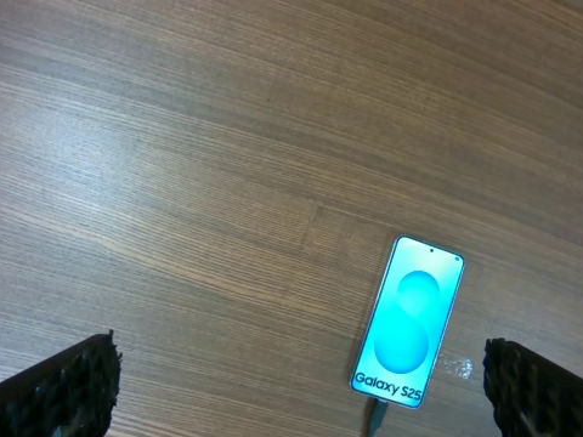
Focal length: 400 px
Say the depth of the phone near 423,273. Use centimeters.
36.2 cm
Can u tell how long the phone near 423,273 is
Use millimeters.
146 mm
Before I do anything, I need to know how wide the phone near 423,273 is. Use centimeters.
6.9 cm
